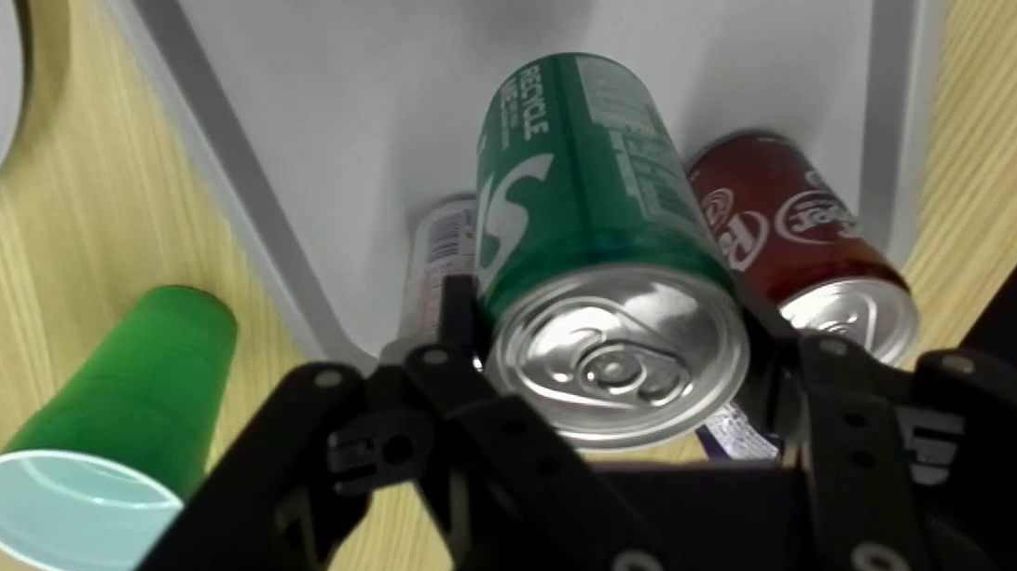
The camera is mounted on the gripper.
The real-world width of the green can at pixel <608, 303> is close to 4.9 cm.
The green can at pixel <608, 303> is at a depth of 13.3 cm.
